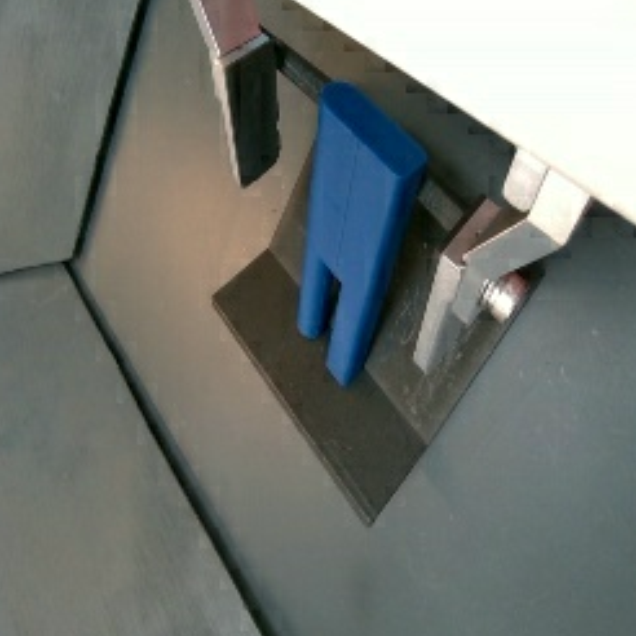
[request] i need the depth for pixel [572, 293]
Report lengths in cm. No need to be exact.
[reply] That's 16 centimetres.
[request] i need the depth for pixel [373, 624]
Report lengths in cm. No need to be exact.
[reply] That's 22 centimetres.
[request] i need the depth for pixel [583, 557]
Report lengths in cm. No need to be exact.
[reply] That's 17 centimetres.
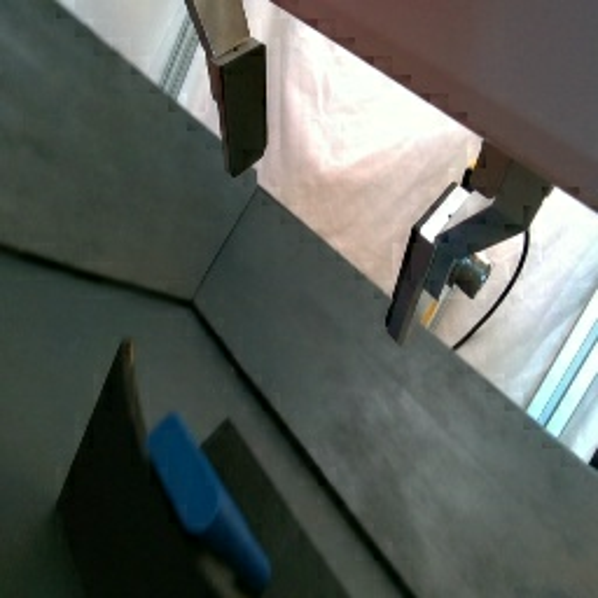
[request] i need the depth for pixel [43, 75]
Report lengths in cm. No need to be exact.
[reply] That's 35 centimetres.
[request] i need the depth for pixel [258, 498]
Report lengths in cm. No need to be exact.
[reply] That's 23 centimetres.
[request] i need the depth for pixel [120, 148]
Report lengths in cm. No need to be exact.
[reply] That's 41 centimetres.
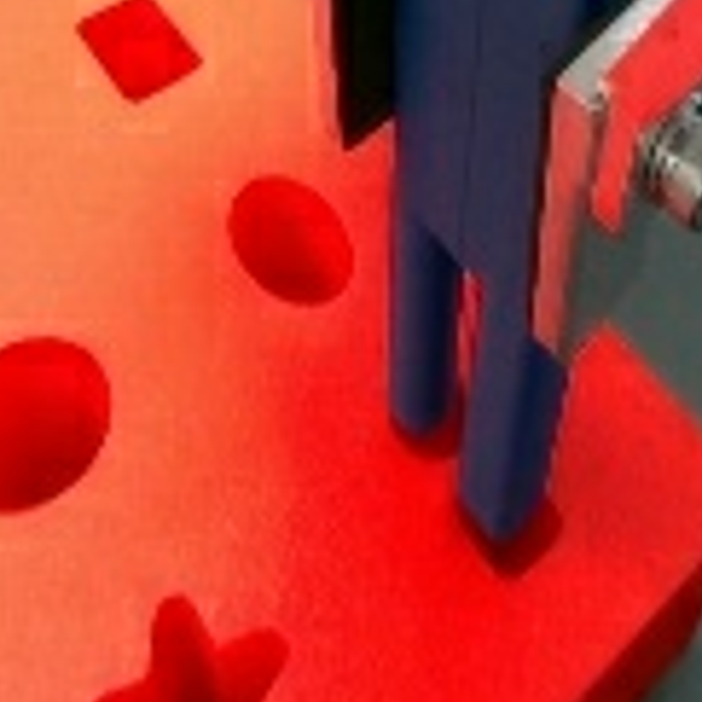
[request] i need the depth for pixel [606, 246]
Report lengths in cm. No need to be exact.
[reply] That's 12 centimetres.
[request] i need the depth for pixel [310, 84]
Report lengths in cm. No need to be exact.
[reply] That's 26 centimetres.
[request] i need the depth for pixel [304, 554]
Report lengths in cm. No need to be exact.
[reply] That's 19 centimetres.
